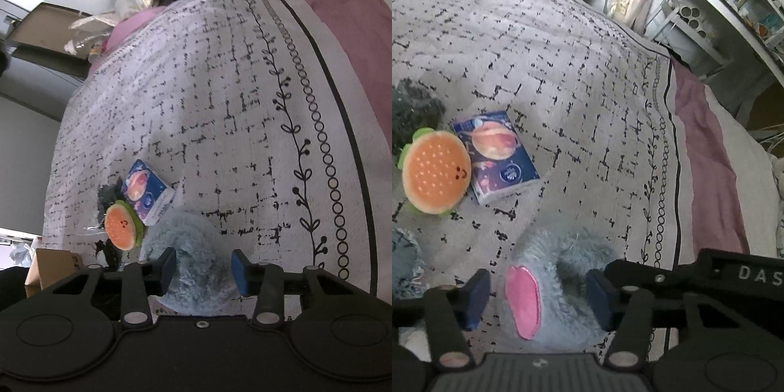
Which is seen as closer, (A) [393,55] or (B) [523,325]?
(B) [523,325]

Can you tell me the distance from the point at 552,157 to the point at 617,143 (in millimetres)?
103

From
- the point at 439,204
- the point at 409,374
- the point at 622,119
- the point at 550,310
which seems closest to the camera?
the point at 409,374

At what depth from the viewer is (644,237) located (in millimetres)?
303

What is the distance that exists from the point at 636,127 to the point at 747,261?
30.1 centimetres

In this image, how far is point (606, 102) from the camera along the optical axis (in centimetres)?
36.6

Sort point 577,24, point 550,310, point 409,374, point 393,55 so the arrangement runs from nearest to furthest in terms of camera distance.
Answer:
point 409,374 → point 550,310 → point 393,55 → point 577,24

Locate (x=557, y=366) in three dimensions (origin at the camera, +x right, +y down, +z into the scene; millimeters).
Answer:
(-5, 38, 56)

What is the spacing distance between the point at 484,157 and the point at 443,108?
0.06 meters

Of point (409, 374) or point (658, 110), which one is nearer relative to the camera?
point (409, 374)

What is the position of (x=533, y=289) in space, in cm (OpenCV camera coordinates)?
(-2.9, 5.1, 15.2)

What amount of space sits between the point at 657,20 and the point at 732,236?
0.96 m

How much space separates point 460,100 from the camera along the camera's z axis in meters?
0.25

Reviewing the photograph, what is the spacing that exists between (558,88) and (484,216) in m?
0.19

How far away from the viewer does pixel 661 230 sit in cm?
32.8

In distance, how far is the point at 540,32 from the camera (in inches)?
14.70

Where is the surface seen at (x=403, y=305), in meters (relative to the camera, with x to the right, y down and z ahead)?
(-0.056, 0.034, 0.072)

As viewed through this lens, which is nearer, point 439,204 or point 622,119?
point 439,204

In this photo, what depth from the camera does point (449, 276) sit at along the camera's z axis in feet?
0.57

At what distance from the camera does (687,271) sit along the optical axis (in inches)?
4.86

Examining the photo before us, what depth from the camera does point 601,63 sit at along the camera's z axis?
1.359 ft

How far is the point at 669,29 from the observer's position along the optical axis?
101.2 cm

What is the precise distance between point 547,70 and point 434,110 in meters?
0.18
